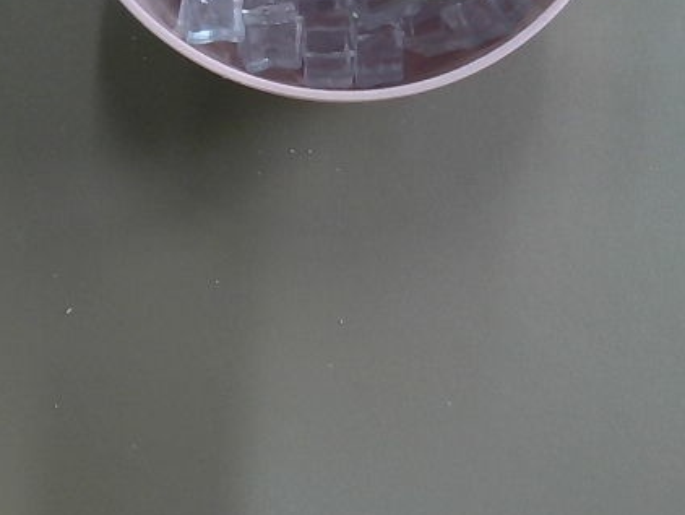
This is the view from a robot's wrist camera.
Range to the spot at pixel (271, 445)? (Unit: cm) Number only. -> 34.4
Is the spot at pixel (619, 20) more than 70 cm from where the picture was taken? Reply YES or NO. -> NO.
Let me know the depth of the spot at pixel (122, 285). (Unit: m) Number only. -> 0.341
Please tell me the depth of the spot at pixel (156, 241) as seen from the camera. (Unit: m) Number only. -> 0.342
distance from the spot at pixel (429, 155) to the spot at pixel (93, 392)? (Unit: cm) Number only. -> 18.7
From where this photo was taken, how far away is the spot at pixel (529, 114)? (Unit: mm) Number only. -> 346
